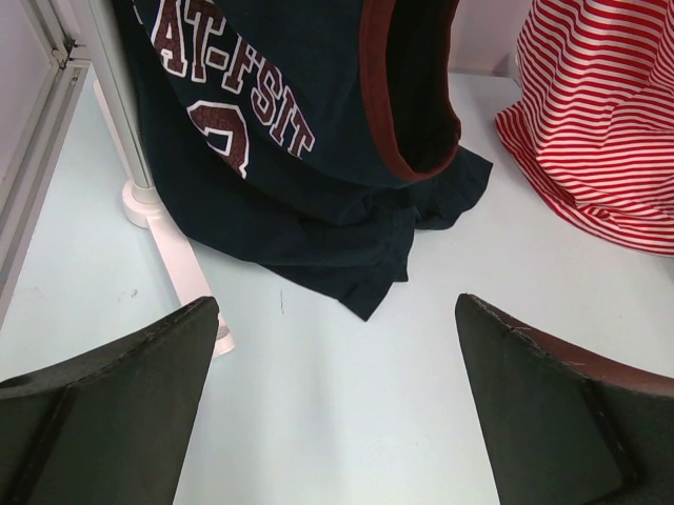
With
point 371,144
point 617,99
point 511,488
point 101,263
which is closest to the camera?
point 511,488

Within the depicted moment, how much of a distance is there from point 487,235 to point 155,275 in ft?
1.208

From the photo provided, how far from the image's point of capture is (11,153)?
44.2cm

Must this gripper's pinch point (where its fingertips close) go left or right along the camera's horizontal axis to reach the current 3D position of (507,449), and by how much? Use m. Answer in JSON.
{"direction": "right", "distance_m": 0.045}

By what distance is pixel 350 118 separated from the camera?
27.1 cm

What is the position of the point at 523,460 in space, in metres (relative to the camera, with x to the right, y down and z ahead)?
(0.043, 0.048, 0.096)

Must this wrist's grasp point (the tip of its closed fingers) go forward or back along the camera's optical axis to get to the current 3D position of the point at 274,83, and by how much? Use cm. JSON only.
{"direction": "forward", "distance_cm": 14.8}

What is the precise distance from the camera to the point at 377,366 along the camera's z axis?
0.388m

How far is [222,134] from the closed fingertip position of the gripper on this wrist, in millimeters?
238

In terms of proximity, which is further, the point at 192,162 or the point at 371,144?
the point at 192,162

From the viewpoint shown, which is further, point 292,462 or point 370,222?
point 370,222

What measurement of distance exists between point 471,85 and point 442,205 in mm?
268

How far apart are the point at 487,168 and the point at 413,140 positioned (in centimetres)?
26.2

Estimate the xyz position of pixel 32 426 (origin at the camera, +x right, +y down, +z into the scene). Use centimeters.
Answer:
(-4.6, 2.5, 6.0)

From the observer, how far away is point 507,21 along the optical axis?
0.611m

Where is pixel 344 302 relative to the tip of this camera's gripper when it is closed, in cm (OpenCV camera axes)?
(0.6, 2.9, 26.2)

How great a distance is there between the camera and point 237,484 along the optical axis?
32.3cm

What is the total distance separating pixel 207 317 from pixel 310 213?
266 mm

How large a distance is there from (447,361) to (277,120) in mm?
272

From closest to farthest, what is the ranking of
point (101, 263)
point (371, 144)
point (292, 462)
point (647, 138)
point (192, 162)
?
point (371, 144)
point (292, 462)
point (192, 162)
point (101, 263)
point (647, 138)

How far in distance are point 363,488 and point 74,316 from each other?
295 mm

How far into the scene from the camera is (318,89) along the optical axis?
0.261 metres

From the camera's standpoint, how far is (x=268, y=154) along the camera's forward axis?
0.360 m

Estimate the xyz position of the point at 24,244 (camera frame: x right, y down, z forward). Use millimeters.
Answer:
(-305, -11, 393)

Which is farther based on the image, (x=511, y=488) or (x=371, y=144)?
(x=371, y=144)

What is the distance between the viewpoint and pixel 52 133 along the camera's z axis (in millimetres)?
467

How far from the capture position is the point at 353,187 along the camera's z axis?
36.8 cm
